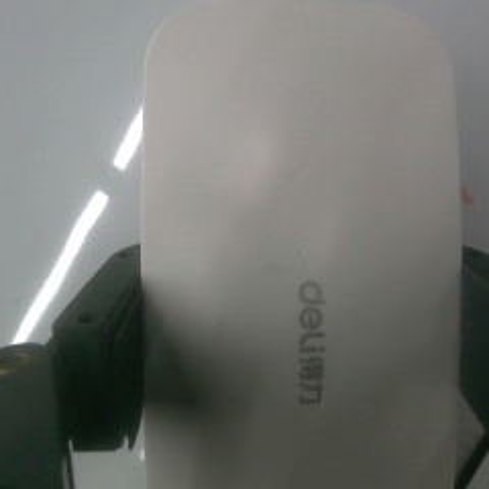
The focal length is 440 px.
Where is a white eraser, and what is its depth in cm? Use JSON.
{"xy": [300, 235], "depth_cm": 7.9}
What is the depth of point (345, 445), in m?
0.080
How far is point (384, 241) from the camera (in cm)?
8.0
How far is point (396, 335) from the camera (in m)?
0.080
